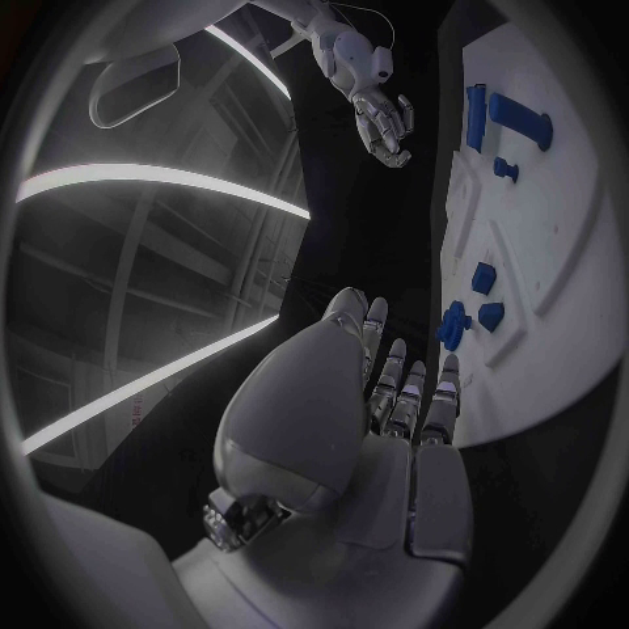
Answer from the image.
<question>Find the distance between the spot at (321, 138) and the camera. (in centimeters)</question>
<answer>~112.7 centimeters.</answer>
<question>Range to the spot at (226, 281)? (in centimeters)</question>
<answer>~211.0 centimeters.</answer>
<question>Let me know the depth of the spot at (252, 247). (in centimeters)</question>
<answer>~203.5 centimeters.</answer>
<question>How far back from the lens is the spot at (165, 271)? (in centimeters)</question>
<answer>~161.5 centimeters.</answer>
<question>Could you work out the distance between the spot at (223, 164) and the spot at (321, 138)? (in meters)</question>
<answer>~1.610 meters.</answer>
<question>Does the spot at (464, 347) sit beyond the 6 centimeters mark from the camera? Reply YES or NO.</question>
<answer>YES.</answer>
